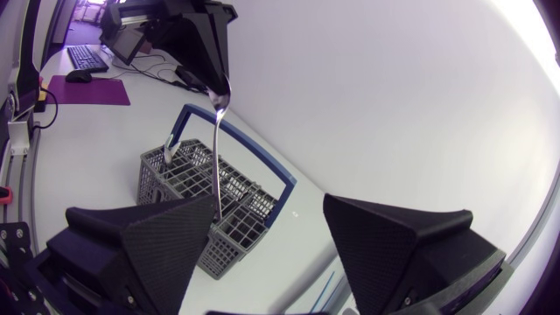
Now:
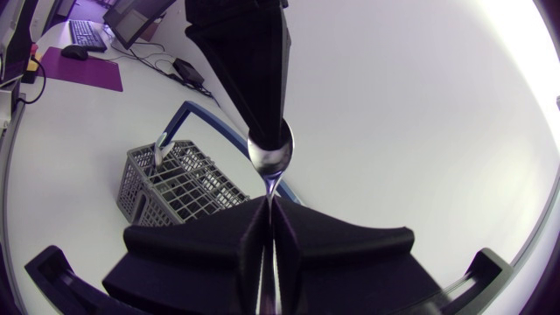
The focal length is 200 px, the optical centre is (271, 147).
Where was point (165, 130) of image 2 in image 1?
[172, 133]
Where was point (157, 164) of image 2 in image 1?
[168, 163]
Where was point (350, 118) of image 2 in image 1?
[351, 99]
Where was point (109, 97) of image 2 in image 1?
[118, 111]
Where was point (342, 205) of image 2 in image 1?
[354, 185]
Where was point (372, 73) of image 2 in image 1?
[366, 53]
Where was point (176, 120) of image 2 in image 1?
[179, 122]
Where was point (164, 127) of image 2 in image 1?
[170, 130]
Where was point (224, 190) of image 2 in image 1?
[232, 179]
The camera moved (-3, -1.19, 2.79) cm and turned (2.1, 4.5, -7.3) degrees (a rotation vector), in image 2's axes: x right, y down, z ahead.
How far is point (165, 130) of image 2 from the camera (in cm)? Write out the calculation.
Match in image 1: (172, 133)
Lens distortion: too large to triangulate
Estimated depth ≈ 26.9 cm
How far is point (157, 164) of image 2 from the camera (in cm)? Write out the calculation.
Match in image 1: (168, 163)
Lens distortion: too large to triangulate
Estimated depth ≈ 23.8 cm
